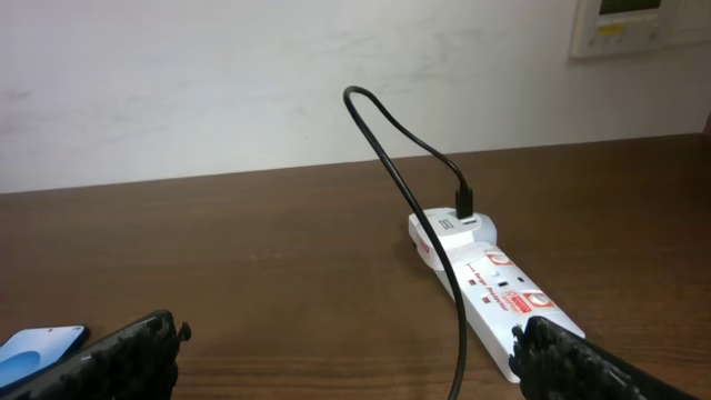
Distance from the claw tips to the phone at (38, 346) is estimated at 14.6in.
